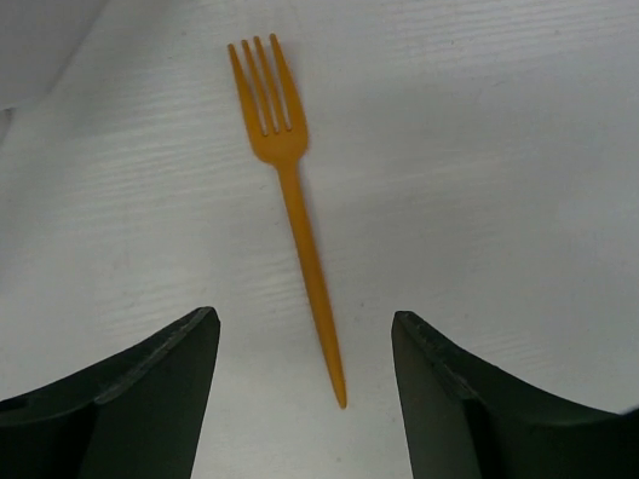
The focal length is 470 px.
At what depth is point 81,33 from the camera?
168mm

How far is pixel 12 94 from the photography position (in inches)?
5.99

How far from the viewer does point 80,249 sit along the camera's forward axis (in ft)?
0.66

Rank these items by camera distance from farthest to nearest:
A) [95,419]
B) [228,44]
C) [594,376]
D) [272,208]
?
[594,376], [272,208], [228,44], [95,419]

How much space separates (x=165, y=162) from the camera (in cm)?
19.1

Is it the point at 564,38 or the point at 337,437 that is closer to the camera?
the point at 564,38

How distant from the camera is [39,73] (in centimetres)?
15.8

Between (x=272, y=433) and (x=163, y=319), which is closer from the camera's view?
(x=163, y=319)

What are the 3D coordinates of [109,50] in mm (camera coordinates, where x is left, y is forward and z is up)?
(76, 175, 69)

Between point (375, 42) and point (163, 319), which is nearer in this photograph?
point (375, 42)

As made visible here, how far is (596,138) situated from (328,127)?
0.370ft

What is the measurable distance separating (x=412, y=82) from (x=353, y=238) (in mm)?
68

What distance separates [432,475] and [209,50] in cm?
15.7

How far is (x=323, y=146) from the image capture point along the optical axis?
19.3 cm

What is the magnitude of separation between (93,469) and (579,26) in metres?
0.21

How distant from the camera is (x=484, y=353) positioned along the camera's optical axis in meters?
0.24

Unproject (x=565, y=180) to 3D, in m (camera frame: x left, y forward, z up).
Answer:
(-0.107, 0.205, 0.025)

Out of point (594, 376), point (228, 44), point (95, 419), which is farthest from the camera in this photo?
point (594, 376)

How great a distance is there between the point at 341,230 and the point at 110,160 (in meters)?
0.10

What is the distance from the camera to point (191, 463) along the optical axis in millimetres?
117

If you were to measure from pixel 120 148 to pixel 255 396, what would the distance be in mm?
134

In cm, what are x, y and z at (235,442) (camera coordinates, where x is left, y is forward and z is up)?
(4.5, 24.8, -10.9)

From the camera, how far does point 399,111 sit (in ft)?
0.62
